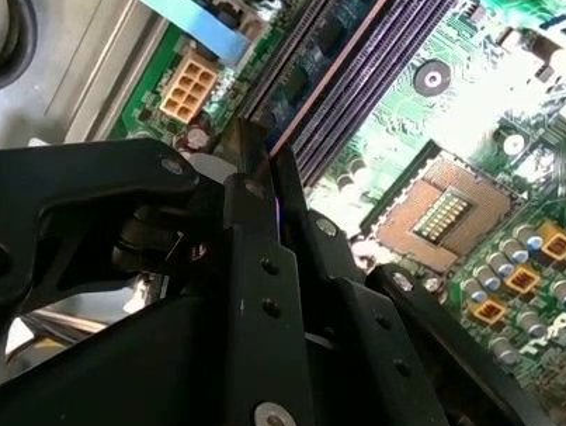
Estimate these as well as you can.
<question>Given the surface at (180, 279) and the surface at (278, 149), return the one farther from the camera.</question>
<answer>surface at (278, 149)</answer>
<question>What is the distance between the ram at pixel (347, 48) and the surface at (469, 272), measured point to point in inches? No need to be exact. Just the number.</question>
<answer>4</answer>
<question>Answer this for the image: the surface at (495, 220) closer to the camera than the ram at pixel (347, 48)?</question>
<answer>No.</answer>
